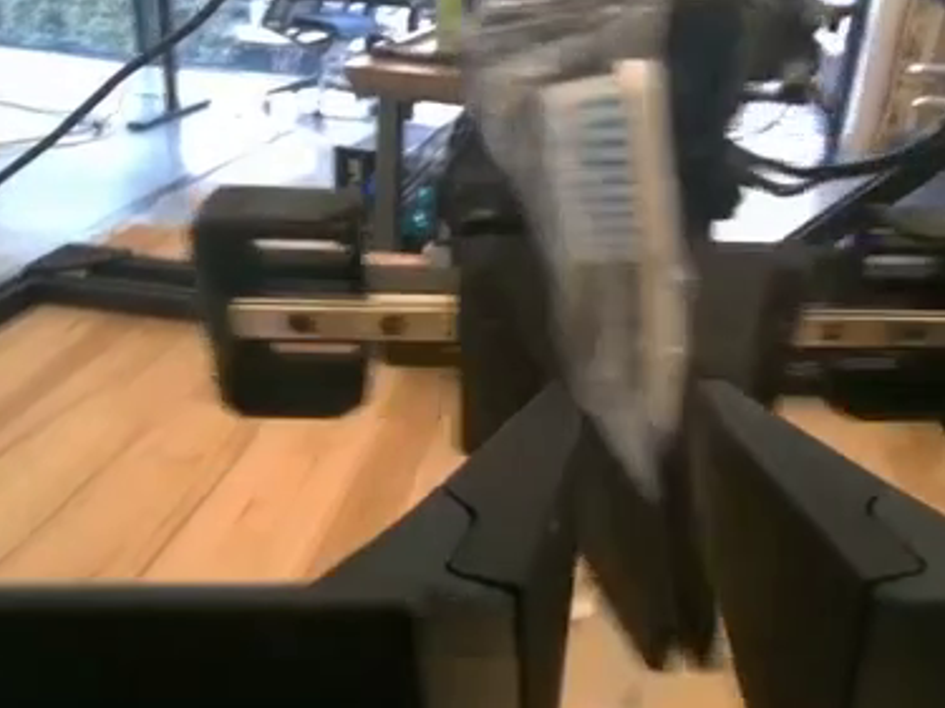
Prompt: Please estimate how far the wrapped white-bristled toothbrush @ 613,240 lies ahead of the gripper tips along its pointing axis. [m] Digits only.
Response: 0.011

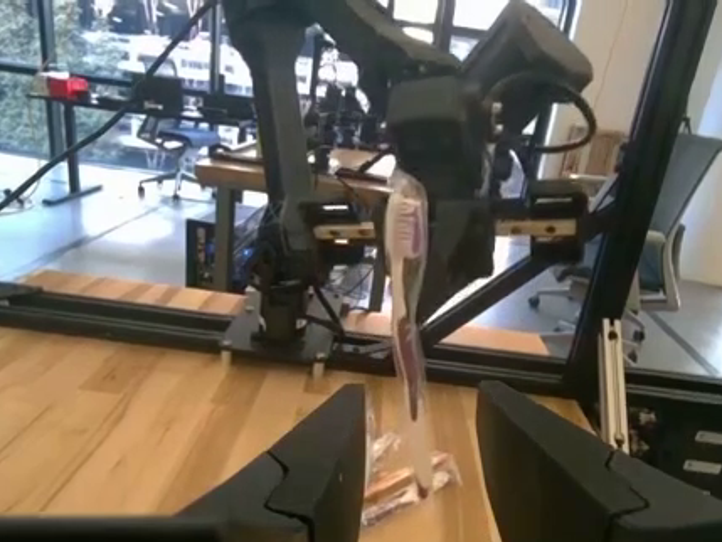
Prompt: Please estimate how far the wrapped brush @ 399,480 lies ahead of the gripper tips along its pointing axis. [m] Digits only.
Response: 0.289

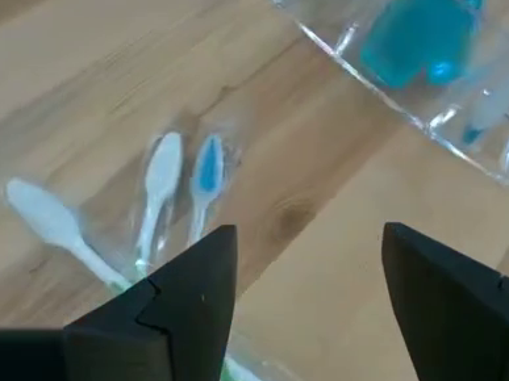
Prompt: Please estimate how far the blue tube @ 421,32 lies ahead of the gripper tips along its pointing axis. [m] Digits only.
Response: 0.132

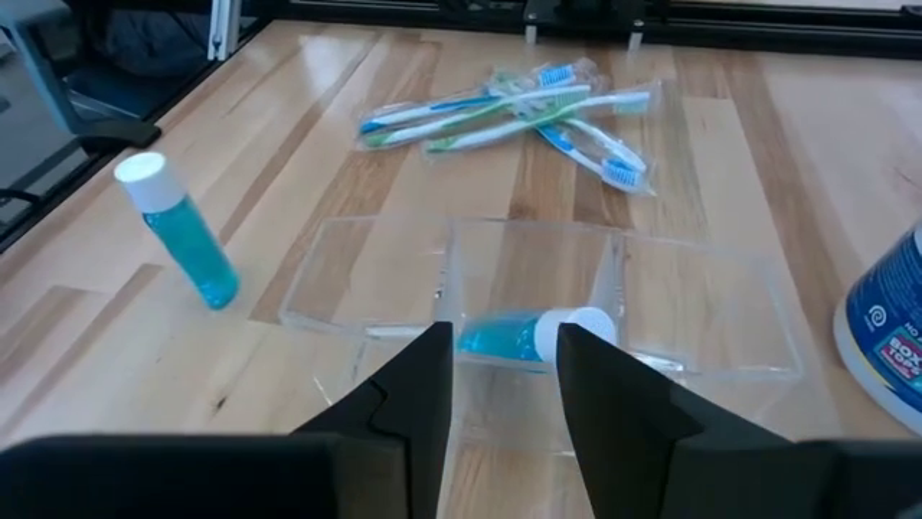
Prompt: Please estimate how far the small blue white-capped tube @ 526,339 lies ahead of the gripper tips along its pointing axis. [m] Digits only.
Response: 0.038

